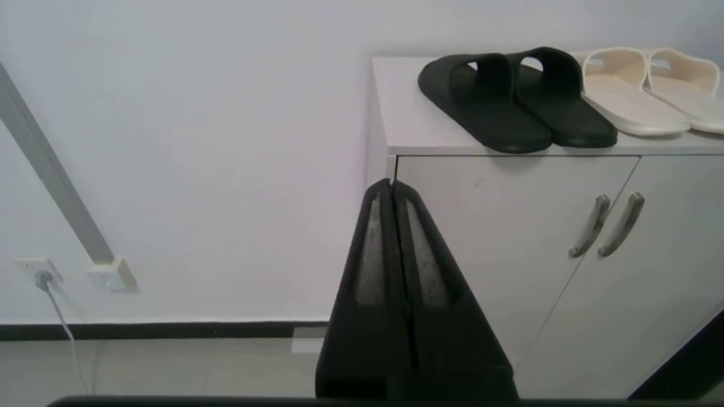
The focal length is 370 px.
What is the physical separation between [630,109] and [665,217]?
13.6 cm

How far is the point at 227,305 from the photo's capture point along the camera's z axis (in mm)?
907

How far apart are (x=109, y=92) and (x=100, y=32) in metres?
0.089

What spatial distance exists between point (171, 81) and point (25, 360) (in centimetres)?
87.2

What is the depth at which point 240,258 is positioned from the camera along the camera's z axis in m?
0.804

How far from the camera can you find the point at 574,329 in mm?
554

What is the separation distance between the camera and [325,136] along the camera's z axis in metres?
0.631

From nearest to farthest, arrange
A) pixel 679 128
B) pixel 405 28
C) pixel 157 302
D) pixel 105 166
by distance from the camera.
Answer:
1. pixel 679 128
2. pixel 405 28
3. pixel 105 166
4. pixel 157 302

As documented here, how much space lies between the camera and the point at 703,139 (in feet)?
1.211

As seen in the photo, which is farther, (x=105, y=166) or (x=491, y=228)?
(x=105, y=166)

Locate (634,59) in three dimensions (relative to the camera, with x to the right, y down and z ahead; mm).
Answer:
(324, -177, 426)

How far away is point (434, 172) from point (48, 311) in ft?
3.412

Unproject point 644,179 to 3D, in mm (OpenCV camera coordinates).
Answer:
(298, -31, 378)

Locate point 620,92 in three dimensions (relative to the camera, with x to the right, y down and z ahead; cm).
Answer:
(30.1, -13.5, 41.7)

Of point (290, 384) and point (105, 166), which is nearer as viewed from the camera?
point (105, 166)

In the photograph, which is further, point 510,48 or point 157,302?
point 157,302

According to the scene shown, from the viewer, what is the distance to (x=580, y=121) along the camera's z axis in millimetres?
355

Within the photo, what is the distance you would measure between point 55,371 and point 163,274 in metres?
0.408

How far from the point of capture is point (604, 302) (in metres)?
0.512

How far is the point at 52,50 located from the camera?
20.88 inches

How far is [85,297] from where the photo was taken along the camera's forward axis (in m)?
0.869

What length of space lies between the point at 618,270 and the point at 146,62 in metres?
0.726

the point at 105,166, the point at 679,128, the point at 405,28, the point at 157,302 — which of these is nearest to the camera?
the point at 679,128
